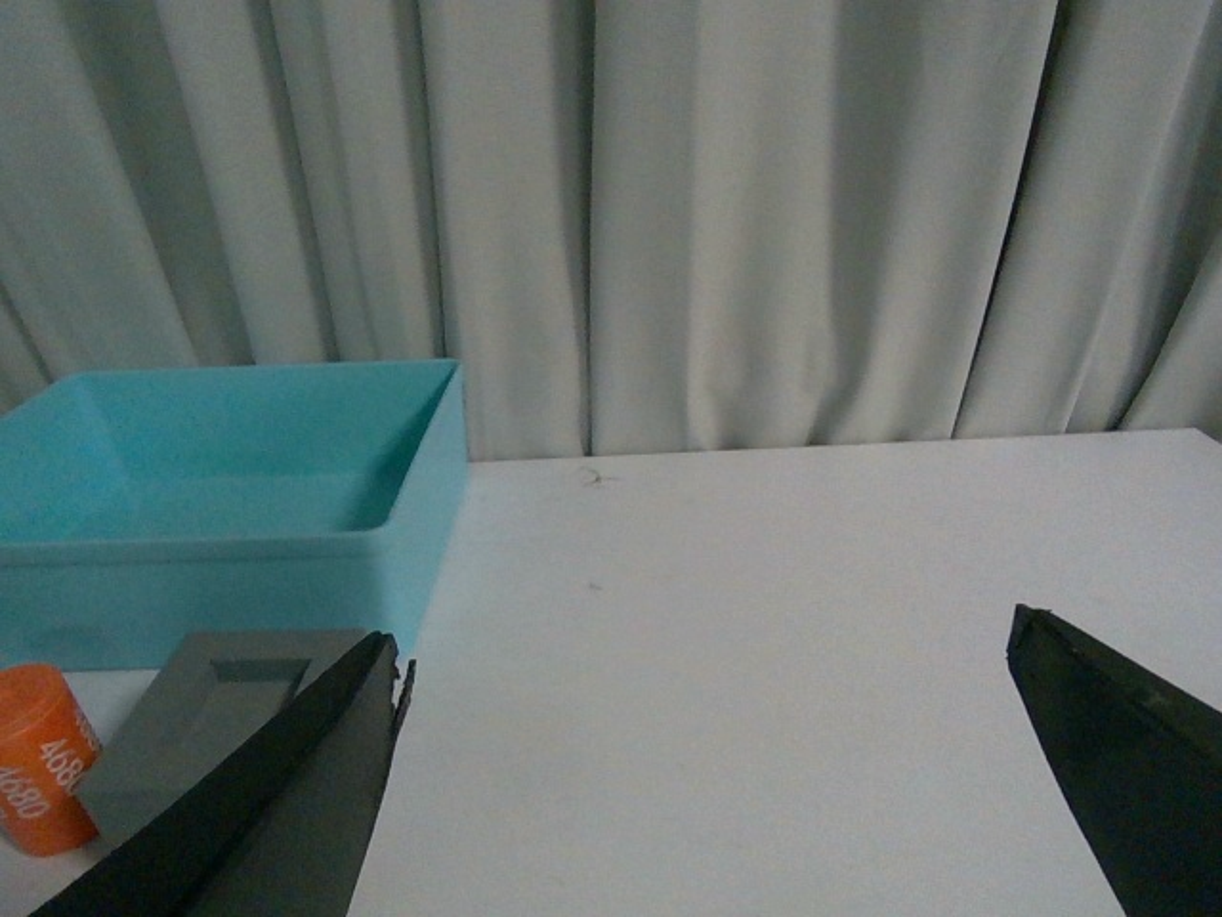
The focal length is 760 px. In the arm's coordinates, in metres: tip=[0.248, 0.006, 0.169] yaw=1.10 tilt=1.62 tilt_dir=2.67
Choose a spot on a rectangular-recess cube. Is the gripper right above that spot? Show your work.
Rectangular-recess cube: at (220, 717)
Going straight down, the gripper lands: below the image
Offset right in the image ≈ -0.193 m
Offset up in the image ≈ 0.172 m
Image right, in the arm's axes = (cos(yaw), sin(yaw)) = (cos(1.10), sin(1.10)) = (0.454, 0.891)
Image up, in the arm's axes = (-sin(yaw), cos(yaw)) = (-0.891, 0.454)
Move = offset right × image right + offset up × image up = -0.193 × (0.454, 0.891) + 0.172 × (-0.891, 0.454) = (-0.241, -0.094) m
New position = tip + move = (0.248, 0.006) + (-0.241, -0.094) = (0.007, -0.088) m
Distance to move = √((-0.241)² + (-0.094)²) = 0.259 m
Lined up (within 0.02 m)? 0.259 ≥ 0.02, so no
